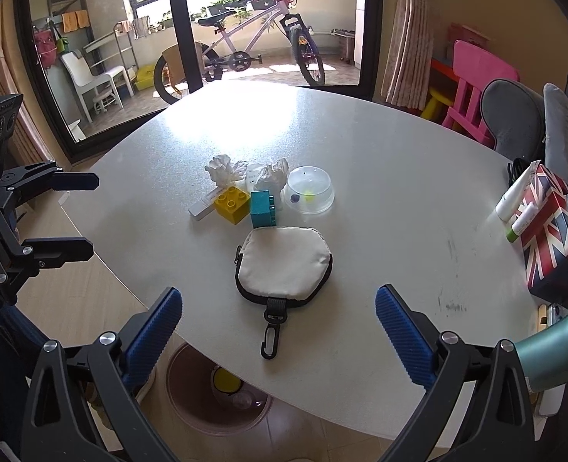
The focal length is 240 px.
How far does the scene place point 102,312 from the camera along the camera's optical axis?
2.036 feet

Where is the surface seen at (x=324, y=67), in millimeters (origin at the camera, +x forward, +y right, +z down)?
(1890, 408, -1585)

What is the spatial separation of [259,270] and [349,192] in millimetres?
149

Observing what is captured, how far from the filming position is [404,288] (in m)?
0.203

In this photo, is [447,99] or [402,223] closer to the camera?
[402,223]

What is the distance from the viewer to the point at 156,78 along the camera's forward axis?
3.986 ft

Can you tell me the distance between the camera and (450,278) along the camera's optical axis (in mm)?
202

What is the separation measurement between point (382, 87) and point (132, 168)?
139.2 cm

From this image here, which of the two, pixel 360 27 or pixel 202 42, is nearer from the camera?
pixel 202 42

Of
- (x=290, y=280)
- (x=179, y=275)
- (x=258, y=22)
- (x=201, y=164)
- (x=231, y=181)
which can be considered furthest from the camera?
(x=258, y=22)

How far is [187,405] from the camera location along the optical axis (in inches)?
14.06

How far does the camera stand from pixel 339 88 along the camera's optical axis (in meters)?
1.302

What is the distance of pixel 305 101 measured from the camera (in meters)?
0.443

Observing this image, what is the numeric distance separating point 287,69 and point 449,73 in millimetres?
1559

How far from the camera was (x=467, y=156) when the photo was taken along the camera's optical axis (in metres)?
0.328

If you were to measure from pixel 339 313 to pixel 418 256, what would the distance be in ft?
0.352

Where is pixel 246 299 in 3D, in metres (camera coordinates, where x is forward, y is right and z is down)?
(0.201, -0.032, 0.060)

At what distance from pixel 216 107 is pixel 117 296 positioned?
698 mm

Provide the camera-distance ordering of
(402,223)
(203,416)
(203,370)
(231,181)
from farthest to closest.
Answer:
1. (203,370)
2. (203,416)
3. (231,181)
4. (402,223)

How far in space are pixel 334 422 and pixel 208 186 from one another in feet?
0.977

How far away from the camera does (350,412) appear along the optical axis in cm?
14.2

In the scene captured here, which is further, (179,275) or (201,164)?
(201,164)

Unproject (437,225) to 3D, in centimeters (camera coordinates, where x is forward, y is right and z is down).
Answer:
(24.4, 18.5, -0.5)
